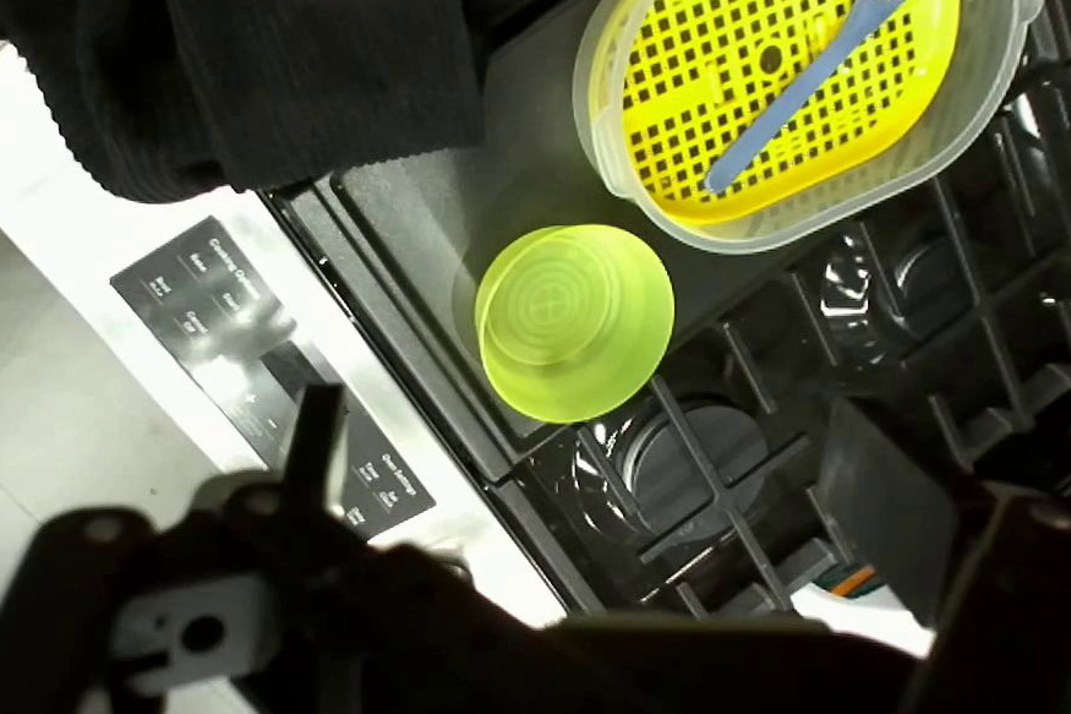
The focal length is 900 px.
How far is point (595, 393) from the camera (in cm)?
54.7
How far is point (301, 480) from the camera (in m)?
0.124
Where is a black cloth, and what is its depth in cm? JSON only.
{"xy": [282, 34], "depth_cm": 37.2}
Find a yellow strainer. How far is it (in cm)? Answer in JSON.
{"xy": [672, 98], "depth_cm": 50.1}
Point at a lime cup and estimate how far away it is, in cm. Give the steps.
Location: (574, 316)
Opposite edges: (574, 225), (574, 423)
Apparent size = 423 - 225 = 198 px
Actual size ≈ 11.9 cm
Distance from the camera = focal length * actual size / apparent size = 900 * 11.9 / 198 = 54.1 cm
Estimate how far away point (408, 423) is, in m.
0.579
